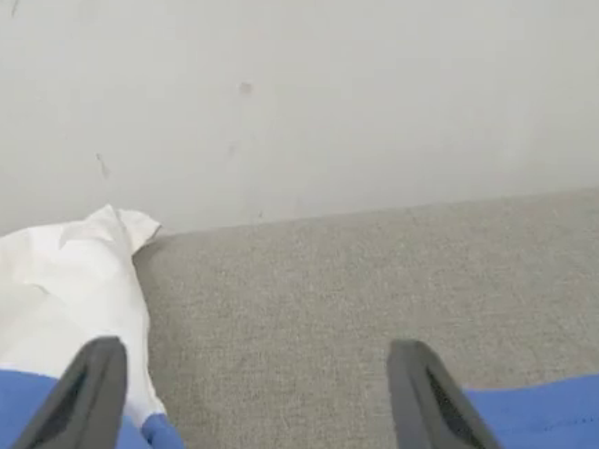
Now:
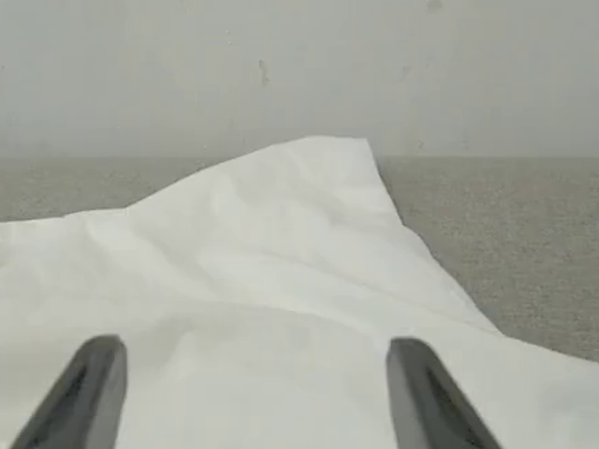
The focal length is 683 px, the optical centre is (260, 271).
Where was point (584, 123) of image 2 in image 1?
[401, 177]
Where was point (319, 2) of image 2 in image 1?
[143, 94]
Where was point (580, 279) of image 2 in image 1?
[368, 317]
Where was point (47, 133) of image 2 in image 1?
out of view
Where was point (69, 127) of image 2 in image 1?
out of view
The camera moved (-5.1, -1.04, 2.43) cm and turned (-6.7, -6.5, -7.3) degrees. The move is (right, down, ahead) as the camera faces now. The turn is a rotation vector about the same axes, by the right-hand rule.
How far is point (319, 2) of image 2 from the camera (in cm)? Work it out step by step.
In image 1: (143, 94)
Lens distortion: small
Without the rotation = (143, 94) rotated by (6.7, 6.5, 7.3) degrees = (248, -1)
Shift in x = 248 - 319 = -71 px
Pixels from centre = 248 - 260 = -12 px
Depth = (focal length × move right - pixels from centre × move ahead) / shift = (683 × (-5.1) - (-12) × 2.43) / (-71) = (-3483.3 - (-29.16)) / (-71) = -3454.14 / (-71) = 48.6 cm
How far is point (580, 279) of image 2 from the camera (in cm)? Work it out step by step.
In image 1: (368, 317)
Lens distortion: small
Without the rotation = (368, 317) rotated by (6.7, 6.5, 7.3) degrees = (447, 256)
Shift in x = 447 - 580 = -133 px
Pixels from centre = 447 - 260 = 187 px
Depth = (focal length × move right - pixels from centre × move ahead) / shift = (683 × (-5.1) - 187 × 2.43) / (-133) = (-3483.3 - 454.41) / (-133) = -3937.71 / (-133) = 29.6 cm
